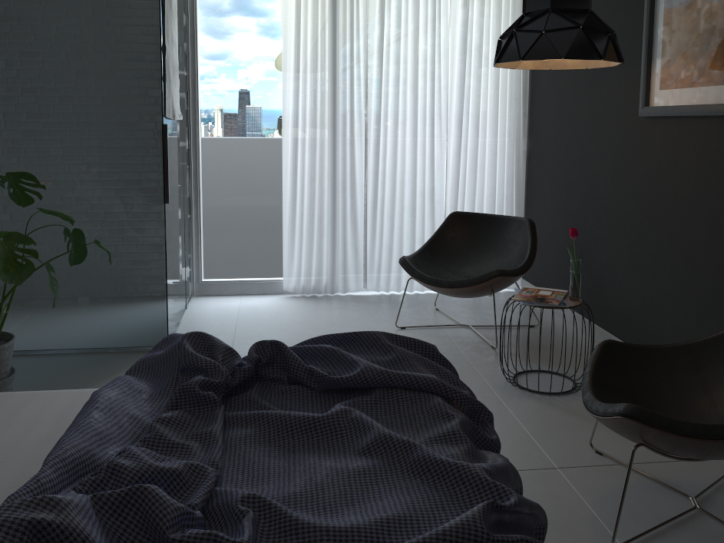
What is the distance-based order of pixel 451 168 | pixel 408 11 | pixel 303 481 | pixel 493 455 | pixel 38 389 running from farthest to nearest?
pixel 451 168 → pixel 408 11 → pixel 38 389 → pixel 493 455 → pixel 303 481

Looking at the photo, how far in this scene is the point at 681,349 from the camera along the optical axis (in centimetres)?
264

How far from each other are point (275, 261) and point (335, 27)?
70.1 inches

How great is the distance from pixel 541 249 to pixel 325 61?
2.06 metres

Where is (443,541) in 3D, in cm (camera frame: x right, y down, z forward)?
(14, 45, 120)

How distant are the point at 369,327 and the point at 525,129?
1.98 m

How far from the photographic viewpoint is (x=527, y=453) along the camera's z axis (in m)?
2.76

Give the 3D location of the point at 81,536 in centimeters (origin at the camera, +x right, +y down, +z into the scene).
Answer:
(-45, 42, 112)

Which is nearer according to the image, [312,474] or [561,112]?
[312,474]

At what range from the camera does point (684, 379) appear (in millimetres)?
2564

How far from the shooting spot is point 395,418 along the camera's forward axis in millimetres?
1750

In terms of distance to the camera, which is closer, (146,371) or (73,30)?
(146,371)

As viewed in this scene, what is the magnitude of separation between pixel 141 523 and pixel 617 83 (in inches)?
134

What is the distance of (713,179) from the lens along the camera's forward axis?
295cm

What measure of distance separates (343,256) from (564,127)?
5.96 ft

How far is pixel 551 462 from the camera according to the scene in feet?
8.82

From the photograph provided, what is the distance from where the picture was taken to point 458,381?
2024mm

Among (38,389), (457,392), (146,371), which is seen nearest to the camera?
(457,392)

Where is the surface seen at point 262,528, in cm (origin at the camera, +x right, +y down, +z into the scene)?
(-19, 49, 134)

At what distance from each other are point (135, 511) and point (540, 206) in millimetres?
4077

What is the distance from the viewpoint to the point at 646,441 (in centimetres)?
211

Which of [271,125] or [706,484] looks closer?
[706,484]

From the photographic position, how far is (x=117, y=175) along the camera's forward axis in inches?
144
